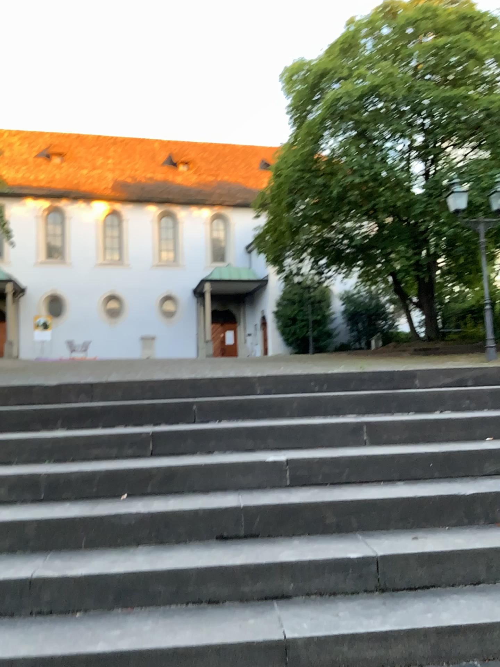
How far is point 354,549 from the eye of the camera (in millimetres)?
2344

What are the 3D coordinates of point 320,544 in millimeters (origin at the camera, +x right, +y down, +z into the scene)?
(307, 939, 2402)

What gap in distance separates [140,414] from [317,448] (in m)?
1.15

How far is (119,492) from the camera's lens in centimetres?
279

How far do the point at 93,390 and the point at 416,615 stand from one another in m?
2.53

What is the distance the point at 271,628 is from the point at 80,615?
74 cm

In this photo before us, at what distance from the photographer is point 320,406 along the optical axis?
11.9 feet

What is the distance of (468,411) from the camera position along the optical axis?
344cm

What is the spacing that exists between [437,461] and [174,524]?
143 cm

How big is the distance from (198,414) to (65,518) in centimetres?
115

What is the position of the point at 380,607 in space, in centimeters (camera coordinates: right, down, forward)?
(49, 106, 210)

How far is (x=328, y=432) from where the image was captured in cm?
332

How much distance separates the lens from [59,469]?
9.68 ft

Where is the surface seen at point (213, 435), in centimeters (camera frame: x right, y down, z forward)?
(-21, 65, 332)

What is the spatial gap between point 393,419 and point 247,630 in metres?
1.76

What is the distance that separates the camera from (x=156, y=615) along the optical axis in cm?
211

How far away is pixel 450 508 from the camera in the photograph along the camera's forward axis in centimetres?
265

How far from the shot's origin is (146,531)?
99.3 inches
